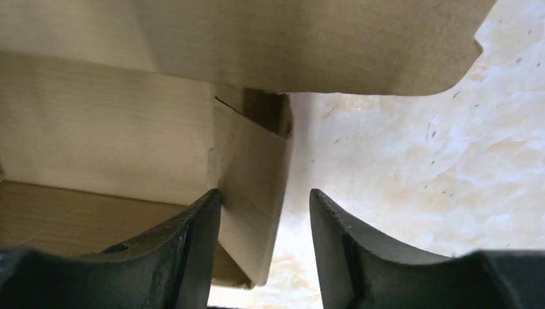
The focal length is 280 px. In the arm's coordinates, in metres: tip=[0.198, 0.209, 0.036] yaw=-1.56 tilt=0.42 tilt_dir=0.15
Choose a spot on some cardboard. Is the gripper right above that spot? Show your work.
Cardboard: pixel (114, 132)
Where the gripper would land: (265, 194)
Error right in the picture ≈ -0.089 m
Error up in the picture ≈ 0.026 m
Picture right, in the arm's axes = (cos(yaw), sin(yaw)) = (cos(-1.56), sin(-1.56)) = (0.011, -1.000)
Picture up, in the arm's axes = (-sin(yaw), cos(yaw)) = (1.000, 0.011)
Move = error right * picture right + error up * picture up = -0.089 * (0.011, -1.000) + 0.026 * (1.000, 0.011) = (0.025, 0.089) m
Goal = tip + move = (0.198, 0.209) + (0.025, 0.089) = (0.223, 0.298) m
Distance to move = sqrt(0.025^2 + 0.089^2) = 0.092 m
Lined up (within 0.02 m)? 0.092 >= 0.02, so no
